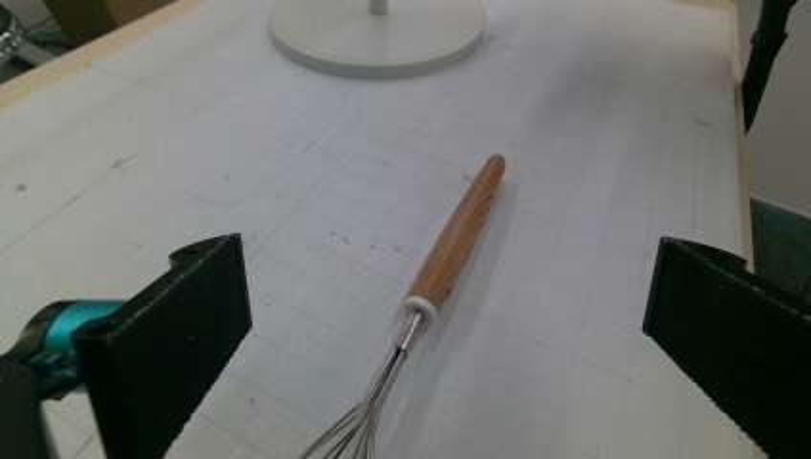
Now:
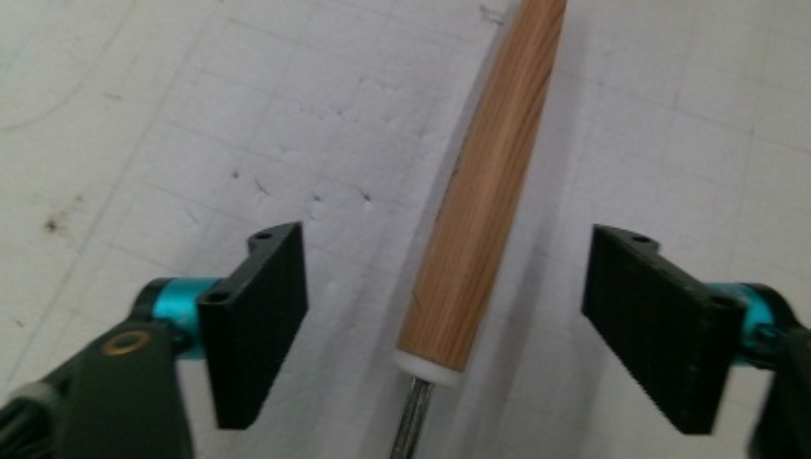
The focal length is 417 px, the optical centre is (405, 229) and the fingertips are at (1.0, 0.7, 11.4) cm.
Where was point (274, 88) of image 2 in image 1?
[357, 199]
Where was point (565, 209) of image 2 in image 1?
[500, 264]
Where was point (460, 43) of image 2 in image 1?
[452, 188]
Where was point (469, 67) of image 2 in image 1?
[456, 199]
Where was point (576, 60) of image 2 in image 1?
[511, 200]
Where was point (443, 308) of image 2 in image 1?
[431, 276]
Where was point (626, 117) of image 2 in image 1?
[536, 227]
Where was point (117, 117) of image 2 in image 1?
[279, 204]
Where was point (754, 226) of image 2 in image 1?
[604, 281]
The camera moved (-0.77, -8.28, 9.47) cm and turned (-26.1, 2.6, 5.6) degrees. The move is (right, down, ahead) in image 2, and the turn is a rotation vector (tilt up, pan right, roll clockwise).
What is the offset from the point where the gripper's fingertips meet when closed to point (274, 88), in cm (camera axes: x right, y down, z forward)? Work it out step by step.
Same point in image 1: (357, 199)
Lens distortion: small
Corrected for the turn = (357, 199) rotated by (26.1, -2.6, -5.6) degrees = (315, -7)
Shift in y = -7 - 88 = -95 px
Pixels from centre = -7 - 229 = -236 px
Depth = (focal length × move down - pixels from centre × move ahead) / shift = (417 × (-8.28) - (-236) × 9.47) / (-95) = (-3452.76 - (-2234.92)) / (-95) = -1217.84 / (-95) = 12.8 cm
Right of the camera = (x - centre x) × depth / focal length = (274 - 405) × 12.8 / 417 = -4.0 cm
Down from the camera = (y - centre y) × depth / focal length = (88 - 229) × 12.8 / 417 = -4.3 cm
Offset = (right, down, depth) - fingertips = (-4.0, -4.3, 12.8) - (1.0, 0.7, 11.4) = (-5.0, -5.0, 1.4) cm
If I closed now, would that point be between the fingertips? no
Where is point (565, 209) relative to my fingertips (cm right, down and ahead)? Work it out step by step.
Same point in image 1: (500, 264)
Lens distortion: small
Corrected for the turn = (500, 264) rotated by (26.1, -2.6, -5.6) degrees = (480, 58)
Shift in y = 58 - 209 = -151 px
Pixels from centre = 58 - 229 = -171 px
Depth = (focal length × move down - pixels from centre × move ahead) / shift = (417 × (-8.28) - (-171) × 9.47) / (-151) = (-3452.76 - (-1619.37)) / (-151) = -1833.39 / (-151) = 12.1 cm
Right of the camera = (x - centre x) × depth / focal length = (565 - 405) × 12.1 / 417 = 4.6 cm
Down from the camera = (y - centre y) × depth / focal length = (209 - 229) × 12.1 / 417 = -0.6 cm
Offset = (right, down, depth) - fingertips = (4.6, -0.6, 12.1) - (1.0, 0.7, 11.4) = (3.6, -1.3, 0.7) cm
If I closed now, would that point be between the fingertips? maybe
